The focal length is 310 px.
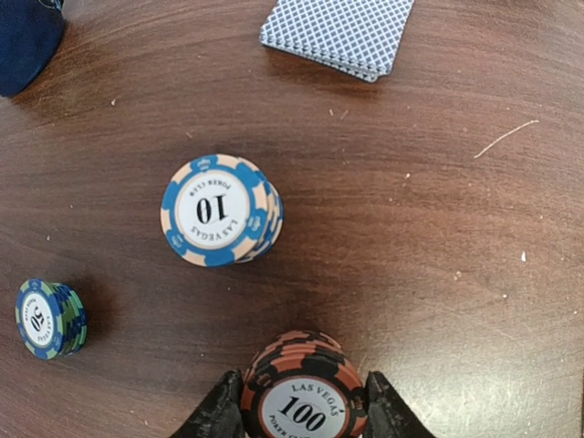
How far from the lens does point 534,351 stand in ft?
0.380

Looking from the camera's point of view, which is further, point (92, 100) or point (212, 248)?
point (92, 100)

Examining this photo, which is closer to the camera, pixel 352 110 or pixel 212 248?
pixel 212 248

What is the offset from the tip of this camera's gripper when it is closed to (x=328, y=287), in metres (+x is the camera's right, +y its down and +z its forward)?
(0.011, -0.028, 0.033)

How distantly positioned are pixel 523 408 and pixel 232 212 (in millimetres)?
173

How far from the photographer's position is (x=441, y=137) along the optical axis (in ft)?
0.427

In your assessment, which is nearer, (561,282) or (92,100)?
(561,282)

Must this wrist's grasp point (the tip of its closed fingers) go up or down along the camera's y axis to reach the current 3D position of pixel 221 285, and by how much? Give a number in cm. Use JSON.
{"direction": "up", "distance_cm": 2.8}

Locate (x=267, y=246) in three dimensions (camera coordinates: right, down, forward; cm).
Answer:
(-1.3, 0.8, 12.4)

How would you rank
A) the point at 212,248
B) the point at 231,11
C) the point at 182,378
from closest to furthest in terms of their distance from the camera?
the point at 212,248 → the point at 182,378 → the point at 231,11

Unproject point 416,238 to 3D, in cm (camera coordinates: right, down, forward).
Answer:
(5.0, 0.5, 12.6)

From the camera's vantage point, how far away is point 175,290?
129 millimetres

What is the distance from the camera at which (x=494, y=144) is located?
128mm

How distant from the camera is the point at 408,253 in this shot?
126 mm

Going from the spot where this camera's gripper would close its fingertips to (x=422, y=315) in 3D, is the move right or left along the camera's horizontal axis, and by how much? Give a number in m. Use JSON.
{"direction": "right", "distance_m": 0.052}

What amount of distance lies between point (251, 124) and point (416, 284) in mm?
103

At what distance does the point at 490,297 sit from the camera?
0.397 feet

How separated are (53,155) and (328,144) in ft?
0.535

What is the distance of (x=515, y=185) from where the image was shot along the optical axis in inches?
4.94

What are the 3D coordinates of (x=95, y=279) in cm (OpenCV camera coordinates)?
(-10.5, 2.6, 13.2)

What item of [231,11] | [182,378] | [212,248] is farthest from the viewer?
[231,11]

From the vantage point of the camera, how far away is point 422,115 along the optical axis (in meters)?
0.132

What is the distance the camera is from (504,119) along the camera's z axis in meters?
0.129

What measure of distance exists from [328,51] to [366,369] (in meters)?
0.139

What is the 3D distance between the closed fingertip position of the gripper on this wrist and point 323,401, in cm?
1.4

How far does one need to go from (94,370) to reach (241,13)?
0.214 m

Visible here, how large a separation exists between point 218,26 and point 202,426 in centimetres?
18.4
